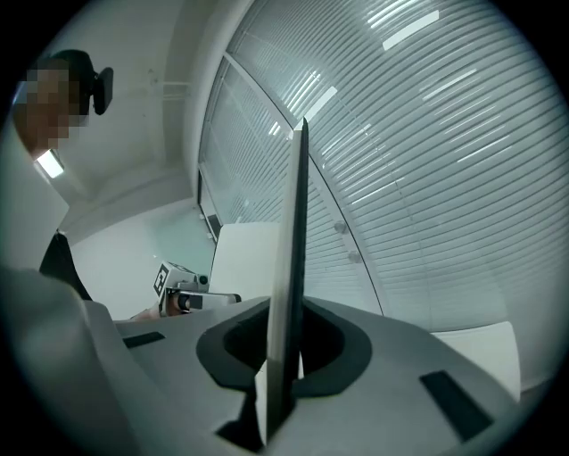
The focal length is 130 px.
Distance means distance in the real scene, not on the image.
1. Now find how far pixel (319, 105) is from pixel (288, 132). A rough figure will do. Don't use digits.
one hundred sixty-four millimetres
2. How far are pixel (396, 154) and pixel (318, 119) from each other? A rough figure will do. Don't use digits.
two hundred seventy-seven millimetres
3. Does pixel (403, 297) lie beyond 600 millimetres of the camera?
no
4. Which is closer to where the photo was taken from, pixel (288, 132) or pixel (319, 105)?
pixel (319, 105)
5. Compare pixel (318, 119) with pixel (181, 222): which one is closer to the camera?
pixel (318, 119)
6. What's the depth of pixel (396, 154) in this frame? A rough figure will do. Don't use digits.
two hundred seventy millimetres
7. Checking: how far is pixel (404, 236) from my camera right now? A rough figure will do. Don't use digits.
three hundred twelve millimetres
